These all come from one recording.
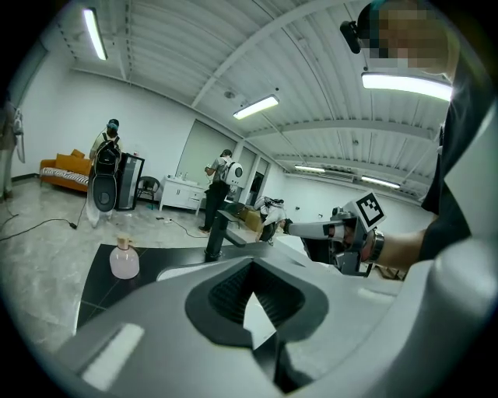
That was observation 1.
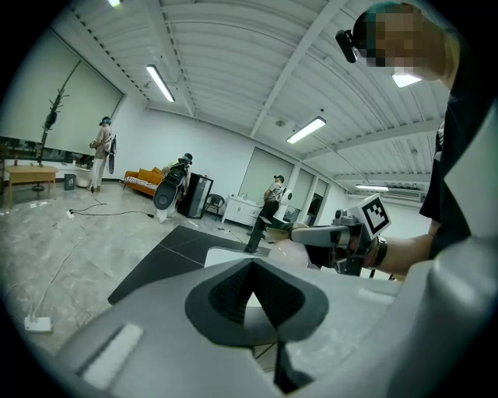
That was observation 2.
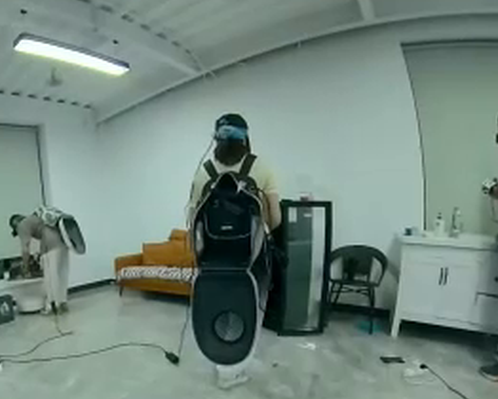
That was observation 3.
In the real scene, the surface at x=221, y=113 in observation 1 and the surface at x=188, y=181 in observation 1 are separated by 206 cm, point to point.
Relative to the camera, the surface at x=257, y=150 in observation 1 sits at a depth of 431 cm.
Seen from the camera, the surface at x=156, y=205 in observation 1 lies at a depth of 249 cm.
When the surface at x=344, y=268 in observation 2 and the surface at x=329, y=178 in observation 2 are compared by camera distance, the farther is the surface at x=329, y=178 in observation 2.
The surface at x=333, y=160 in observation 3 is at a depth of 312 cm.
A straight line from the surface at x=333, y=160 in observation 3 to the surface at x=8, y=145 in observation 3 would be 385 cm long.
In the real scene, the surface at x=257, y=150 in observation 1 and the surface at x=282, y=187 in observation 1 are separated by 221 cm, point to point.
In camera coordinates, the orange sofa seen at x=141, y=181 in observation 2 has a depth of 250 cm.
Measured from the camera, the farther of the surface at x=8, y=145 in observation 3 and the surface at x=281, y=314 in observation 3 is the surface at x=8, y=145 in observation 3.
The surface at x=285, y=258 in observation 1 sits 58 cm from the camera.
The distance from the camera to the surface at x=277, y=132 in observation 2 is 286 cm.
